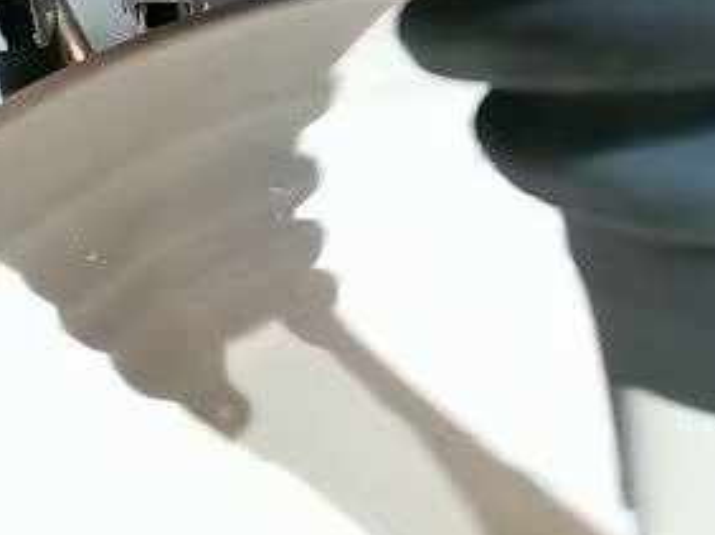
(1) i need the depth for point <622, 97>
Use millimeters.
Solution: It's 60mm away.
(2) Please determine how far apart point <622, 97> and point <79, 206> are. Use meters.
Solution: The distance is about 0.081m.
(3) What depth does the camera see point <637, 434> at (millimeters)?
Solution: 77mm or so.
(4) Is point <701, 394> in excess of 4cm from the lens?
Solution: Yes.
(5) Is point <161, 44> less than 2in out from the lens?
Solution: No.
